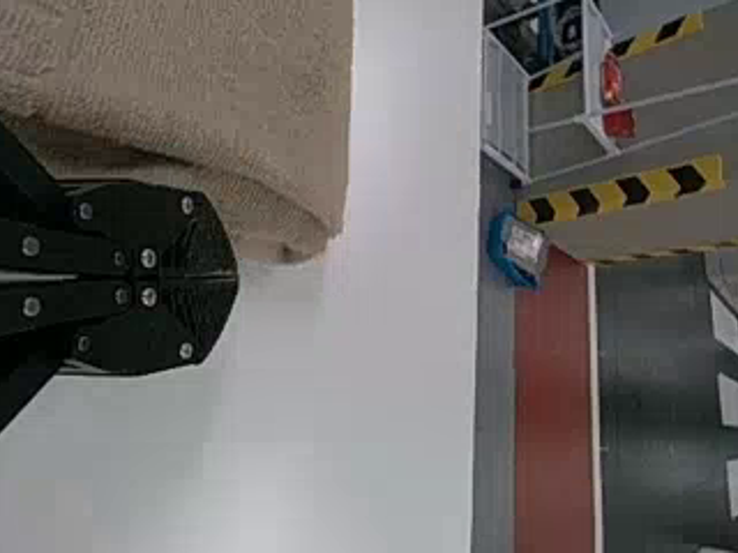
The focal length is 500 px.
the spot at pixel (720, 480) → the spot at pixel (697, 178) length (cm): 436
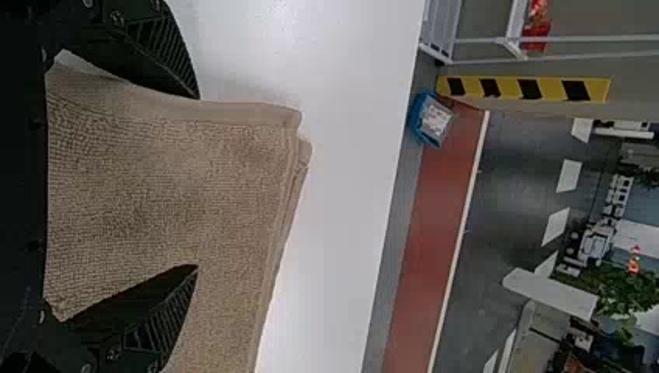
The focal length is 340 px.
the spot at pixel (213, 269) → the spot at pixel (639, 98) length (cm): 180
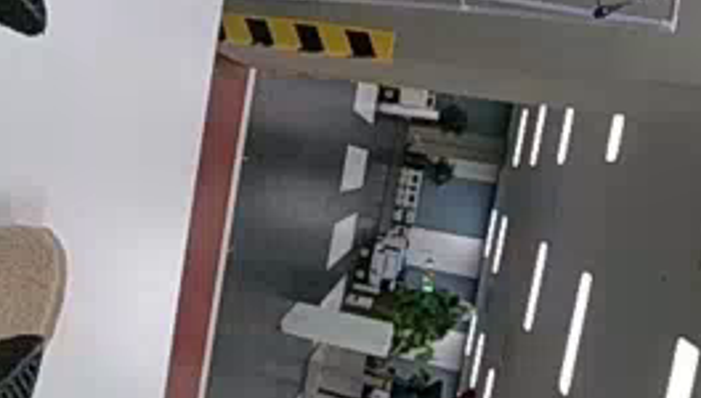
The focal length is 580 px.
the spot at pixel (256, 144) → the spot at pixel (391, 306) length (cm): 617
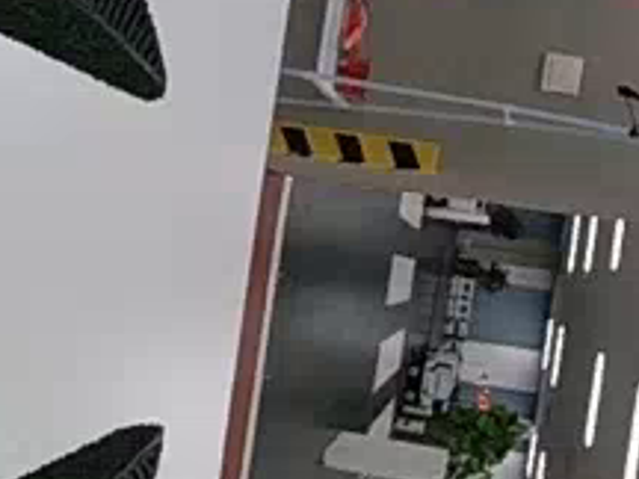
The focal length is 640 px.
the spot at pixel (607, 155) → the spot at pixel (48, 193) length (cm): 191
